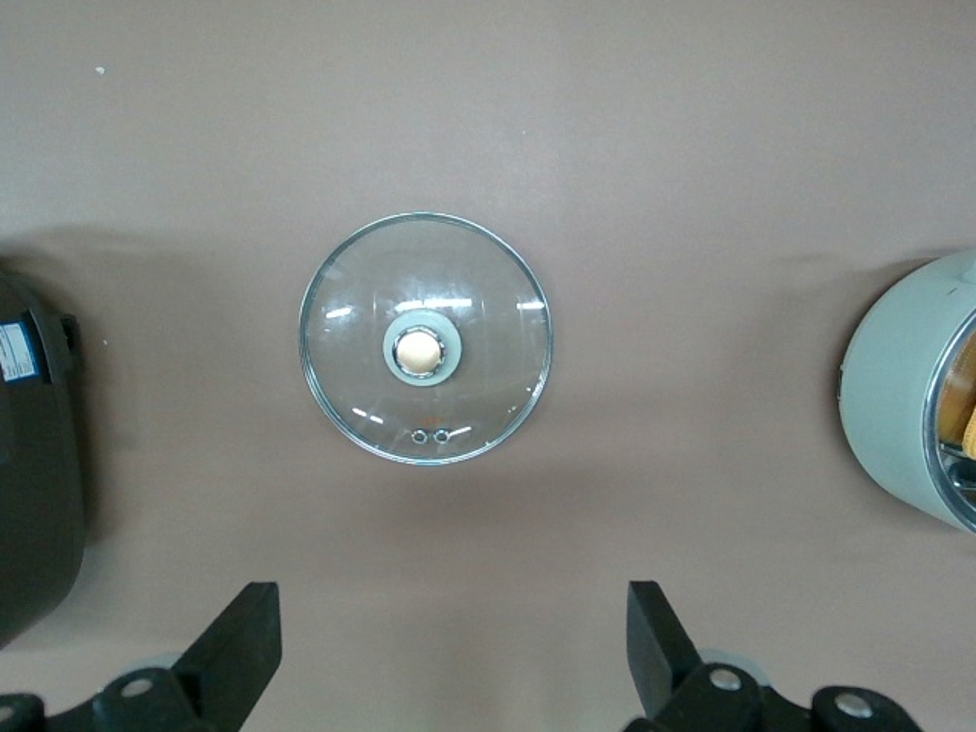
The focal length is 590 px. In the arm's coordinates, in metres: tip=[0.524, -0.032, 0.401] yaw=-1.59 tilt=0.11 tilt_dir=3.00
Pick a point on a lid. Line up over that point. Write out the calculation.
Lid: at (424, 328)
Spot straight below the gripper: (487, 353)
Offset right in the picture ≈ -0.053 m
Offset up in the picture ≈ 0.031 m
Picture right, in the arm's axes = (cos(yaw), sin(yaw)) = (cos(-1.59), sin(-1.59)) = (-0.019, -1.000)
Picture up, in the arm's axes = (-sin(yaw), cos(yaw)) = (1.000, -0.019)
Move = offset right * picture right + offset up * picture up = -0.053 * (-0.019, -1.000) + 0.031 * (1.000, -0.019) = (0.032, 0.052) m
Target = tip + move = (0.524, -0.032) + (0.032, 0.052) = (0.556, 0.020) m
Distance to move = sqrt(0.032^2 + 0.052^2) = 0.061 m
Lined up before moving (within 0.02 m)? 0.061 >= 0.02, so no
